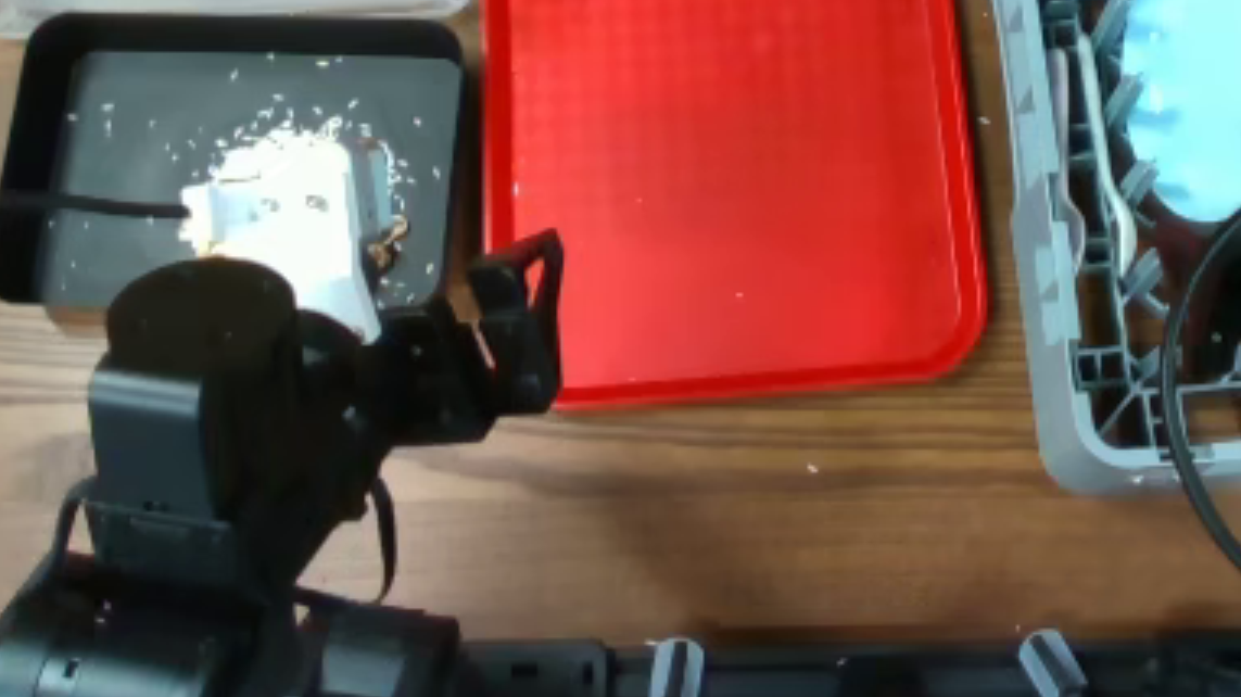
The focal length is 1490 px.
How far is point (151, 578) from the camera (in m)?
0.486
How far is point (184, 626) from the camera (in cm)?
45.2
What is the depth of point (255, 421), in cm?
47.8
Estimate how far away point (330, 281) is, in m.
0.604
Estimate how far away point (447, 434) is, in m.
0.600
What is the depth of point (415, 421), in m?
0.601
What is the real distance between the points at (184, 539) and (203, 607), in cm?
2.4
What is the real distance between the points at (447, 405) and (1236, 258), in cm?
31.9
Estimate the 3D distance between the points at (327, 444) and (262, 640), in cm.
8.7
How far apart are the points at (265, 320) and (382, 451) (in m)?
0.114
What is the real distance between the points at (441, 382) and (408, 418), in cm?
2.0
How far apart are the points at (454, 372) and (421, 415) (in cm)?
3.0
